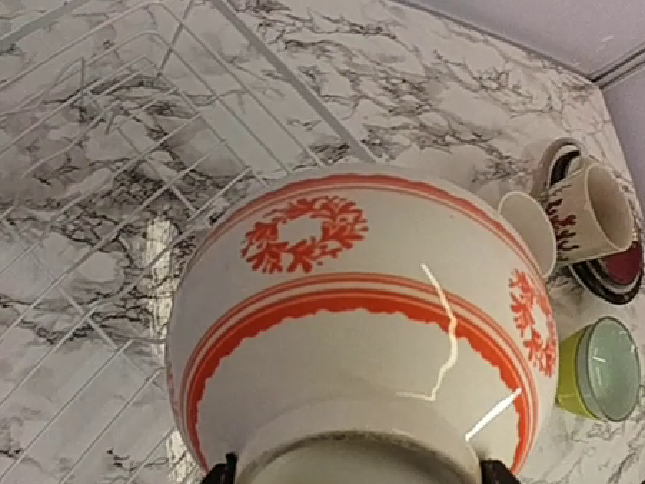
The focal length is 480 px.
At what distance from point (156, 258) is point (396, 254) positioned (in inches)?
11.32

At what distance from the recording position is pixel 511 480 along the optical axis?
0.079 meters

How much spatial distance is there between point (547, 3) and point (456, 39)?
18.2 centimetres

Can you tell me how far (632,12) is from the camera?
0.637m

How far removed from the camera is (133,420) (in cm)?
30.4

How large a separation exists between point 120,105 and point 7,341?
0.205 metres

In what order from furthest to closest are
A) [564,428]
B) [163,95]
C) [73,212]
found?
[564,428], [163,95], [73,212]

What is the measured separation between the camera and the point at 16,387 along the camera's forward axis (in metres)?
0.271

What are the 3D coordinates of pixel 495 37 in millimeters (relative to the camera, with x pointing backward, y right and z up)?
(-666, 264, 315)

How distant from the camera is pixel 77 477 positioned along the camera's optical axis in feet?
0.895

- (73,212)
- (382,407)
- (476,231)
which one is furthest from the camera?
(73,212)

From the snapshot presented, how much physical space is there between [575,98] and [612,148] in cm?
12.0

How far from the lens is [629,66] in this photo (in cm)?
76.9

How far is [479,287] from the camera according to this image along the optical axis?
93 millimetres

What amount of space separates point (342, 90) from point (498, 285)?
1.377 ft

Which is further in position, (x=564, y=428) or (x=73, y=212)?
(x=564, y=428)

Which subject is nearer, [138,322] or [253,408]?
[253,408]

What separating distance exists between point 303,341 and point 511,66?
2.289 feet

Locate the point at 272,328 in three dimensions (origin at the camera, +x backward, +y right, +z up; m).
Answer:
(-0.092, -0.010, -0.017)

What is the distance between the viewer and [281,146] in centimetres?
42.6

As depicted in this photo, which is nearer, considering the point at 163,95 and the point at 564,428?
the point at 163,95

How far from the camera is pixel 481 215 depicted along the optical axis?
10.8 cm

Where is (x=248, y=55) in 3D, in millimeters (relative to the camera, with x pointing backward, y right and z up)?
(-440, -73, 179)
